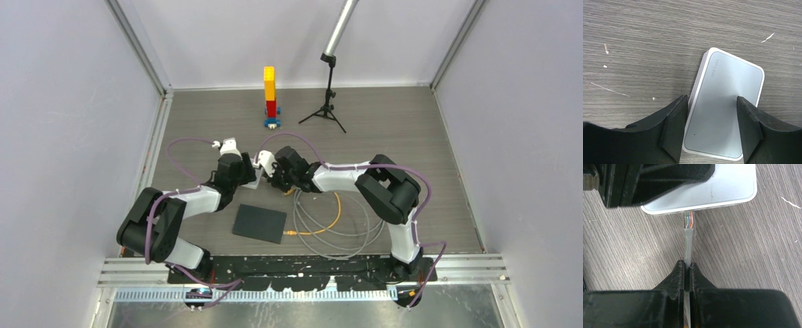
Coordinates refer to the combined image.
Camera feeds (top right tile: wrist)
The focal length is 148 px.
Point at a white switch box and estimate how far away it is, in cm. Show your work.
Location: (726, 102)
Endpoints: (707, 156), (736, 56)
Size in pixels = √((736 - 707)² + (156 - 56)²) = 104 px
Real size ≈ 10.3 cm
Depth = focal length × real size / size in pixels = 148 × 10.3 / 104 = 14.7 cm
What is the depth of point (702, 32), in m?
0.17
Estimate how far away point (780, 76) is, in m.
0.20
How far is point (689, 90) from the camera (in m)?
0.16
